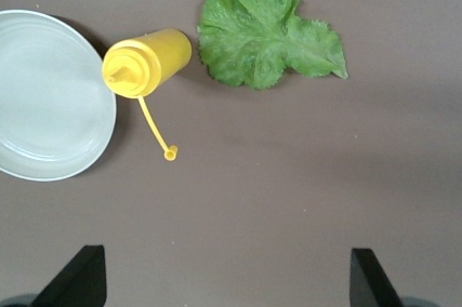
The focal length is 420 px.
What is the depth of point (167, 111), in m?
0.485
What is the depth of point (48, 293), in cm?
11.7
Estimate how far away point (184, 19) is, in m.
0.456
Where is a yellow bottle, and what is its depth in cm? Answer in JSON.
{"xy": [140, 63], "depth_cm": 31.9}
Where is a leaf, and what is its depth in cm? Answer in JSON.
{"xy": [254, 38], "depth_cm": 44.4}
